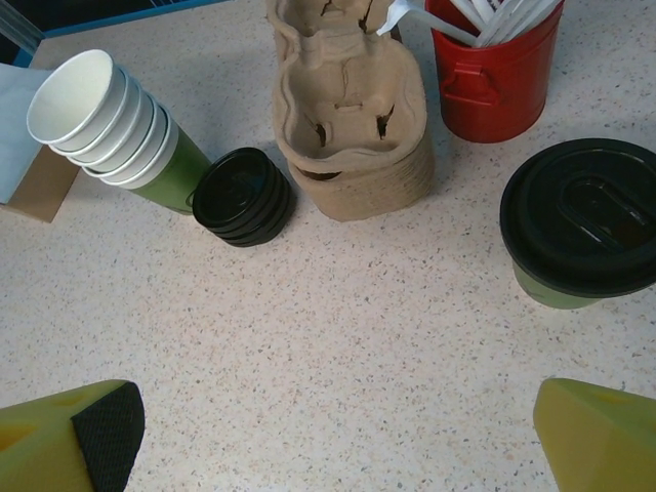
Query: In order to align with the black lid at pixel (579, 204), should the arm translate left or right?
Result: right
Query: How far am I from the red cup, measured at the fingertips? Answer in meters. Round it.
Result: 0.28
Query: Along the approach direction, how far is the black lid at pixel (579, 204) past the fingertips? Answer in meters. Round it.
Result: 0.13
